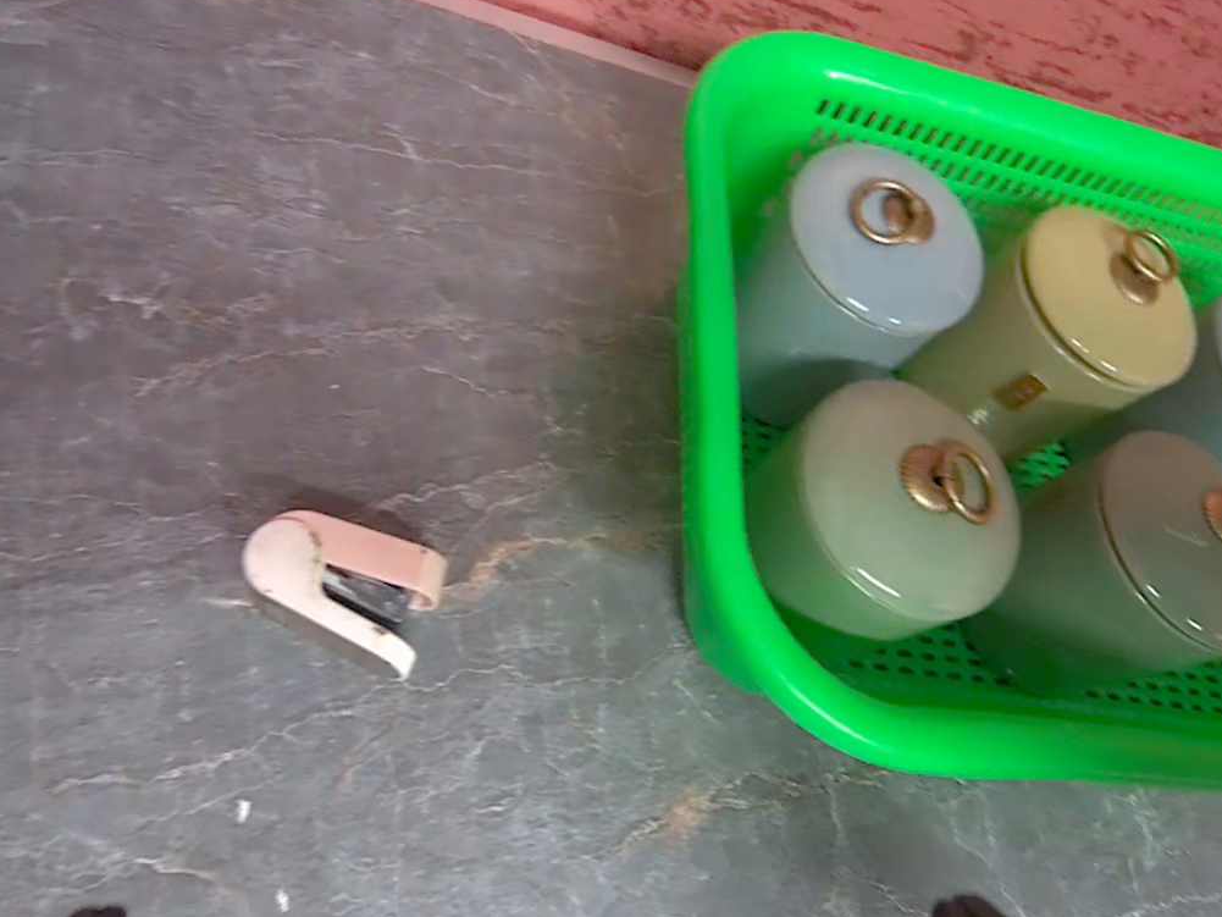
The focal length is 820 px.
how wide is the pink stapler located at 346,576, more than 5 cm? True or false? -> false
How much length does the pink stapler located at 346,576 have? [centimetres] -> about 5.8 cm
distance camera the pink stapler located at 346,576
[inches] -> about 11.1 in
